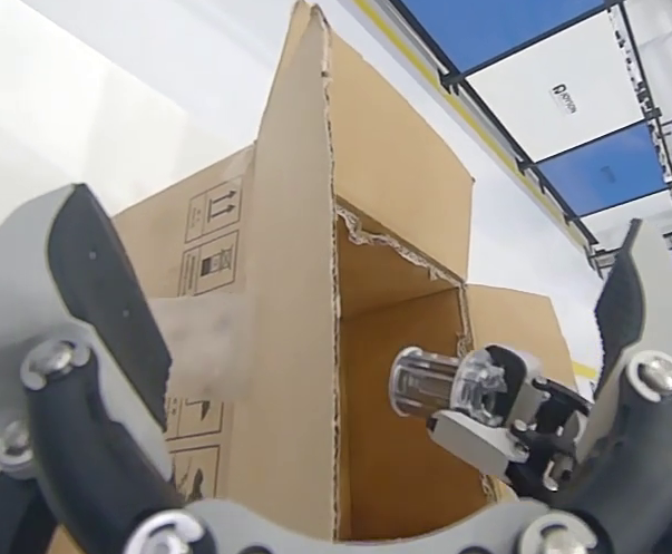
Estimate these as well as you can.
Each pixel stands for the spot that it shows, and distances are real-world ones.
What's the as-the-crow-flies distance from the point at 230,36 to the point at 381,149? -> I get 54.8 inches.
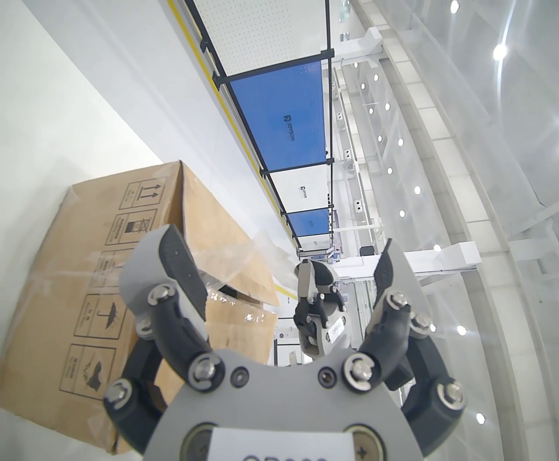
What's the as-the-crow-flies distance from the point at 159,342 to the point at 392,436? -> I get 2.8 inches.
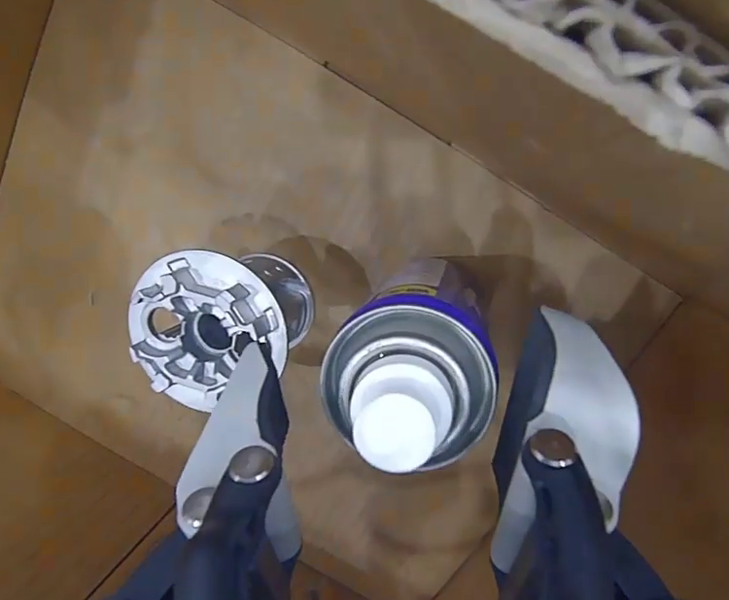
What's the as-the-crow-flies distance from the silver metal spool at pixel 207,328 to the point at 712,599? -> I get 6.5 inches.
